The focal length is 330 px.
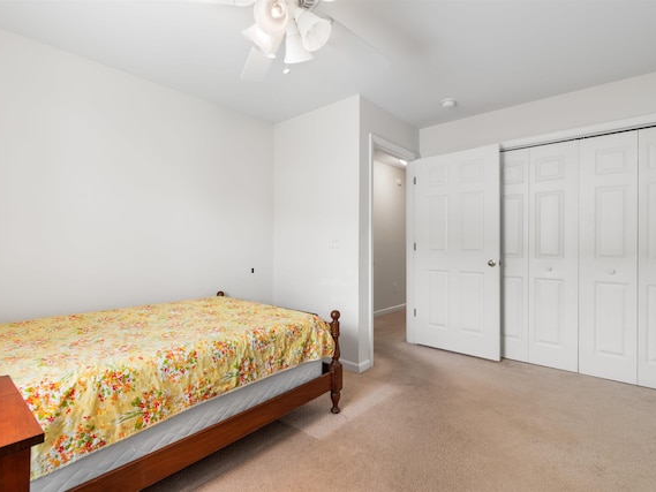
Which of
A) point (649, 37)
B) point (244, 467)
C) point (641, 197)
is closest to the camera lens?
point (244, 467)

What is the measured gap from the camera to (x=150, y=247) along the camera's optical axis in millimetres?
2769

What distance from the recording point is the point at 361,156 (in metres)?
2.99

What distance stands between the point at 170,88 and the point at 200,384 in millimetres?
2490

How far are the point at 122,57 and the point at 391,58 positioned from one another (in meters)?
1.92

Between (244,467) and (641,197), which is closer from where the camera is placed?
(244,467)

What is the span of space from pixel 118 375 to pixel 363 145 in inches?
98.2

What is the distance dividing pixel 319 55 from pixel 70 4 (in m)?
1.45

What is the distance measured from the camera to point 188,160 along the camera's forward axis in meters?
2.99

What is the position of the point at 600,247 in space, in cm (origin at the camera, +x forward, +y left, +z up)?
(277, -233, -1)

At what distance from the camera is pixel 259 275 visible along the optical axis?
141 inches

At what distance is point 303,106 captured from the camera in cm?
321

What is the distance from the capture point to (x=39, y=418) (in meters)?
1.13

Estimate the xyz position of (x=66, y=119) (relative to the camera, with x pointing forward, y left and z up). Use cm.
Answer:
(235, 181, 88)

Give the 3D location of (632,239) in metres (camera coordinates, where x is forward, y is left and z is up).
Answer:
(2.63, -2.48, 0.06)

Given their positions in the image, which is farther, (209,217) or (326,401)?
(209,217)

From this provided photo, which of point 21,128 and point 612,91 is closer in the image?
point 21,128

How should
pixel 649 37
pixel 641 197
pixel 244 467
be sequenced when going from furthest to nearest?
pixel 641 197 → pixel 649 37 → pixel 244 467

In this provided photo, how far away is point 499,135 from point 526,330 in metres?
1.94

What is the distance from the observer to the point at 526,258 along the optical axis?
10.3 feet

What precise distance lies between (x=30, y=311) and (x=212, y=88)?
211 cm

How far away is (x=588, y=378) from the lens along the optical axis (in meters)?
2.75

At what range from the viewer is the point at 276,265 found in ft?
12.1
